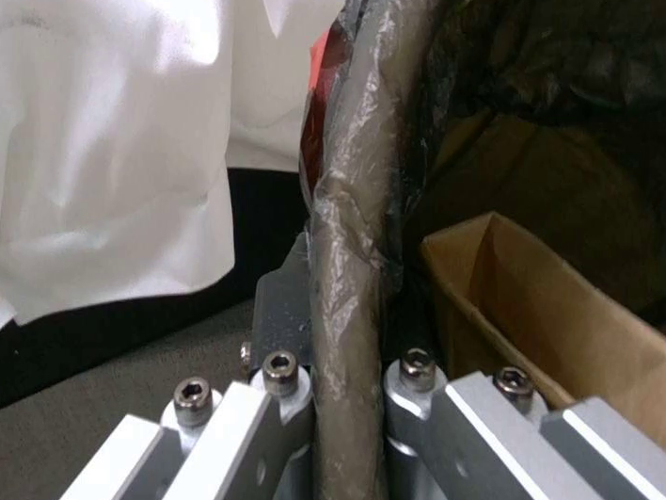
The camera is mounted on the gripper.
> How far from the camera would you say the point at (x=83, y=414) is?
The point at (x=83, y=414) sits about 351 millimetres away.
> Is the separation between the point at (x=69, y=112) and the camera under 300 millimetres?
Yes.
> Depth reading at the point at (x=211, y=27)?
The depth is 190 millimetres.
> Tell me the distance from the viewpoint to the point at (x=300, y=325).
Approximately 116 millimetres.
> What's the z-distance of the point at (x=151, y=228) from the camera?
It's roughly 220 millimetres from the lens.
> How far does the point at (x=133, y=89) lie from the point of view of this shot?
Approximately 191 millimetres.
